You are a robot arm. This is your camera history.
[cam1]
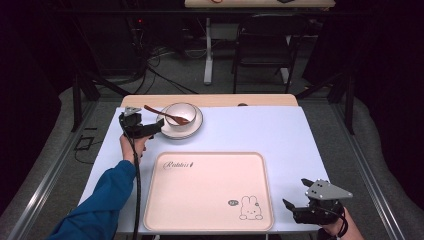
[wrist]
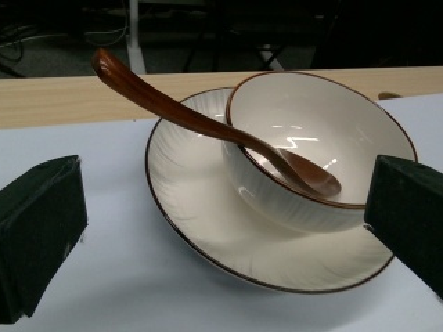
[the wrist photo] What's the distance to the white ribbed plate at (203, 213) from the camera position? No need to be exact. 8 inches
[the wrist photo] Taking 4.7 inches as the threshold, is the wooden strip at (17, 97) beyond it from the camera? Yes
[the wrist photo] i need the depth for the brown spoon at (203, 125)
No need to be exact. 5 inches
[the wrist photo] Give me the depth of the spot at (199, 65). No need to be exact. 59 inches
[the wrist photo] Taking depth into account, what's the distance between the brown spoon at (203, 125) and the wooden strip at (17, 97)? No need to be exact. 10 inches
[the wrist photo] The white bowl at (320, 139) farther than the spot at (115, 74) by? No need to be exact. 5 inches
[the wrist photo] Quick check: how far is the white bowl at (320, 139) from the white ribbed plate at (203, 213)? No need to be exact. 4 inches
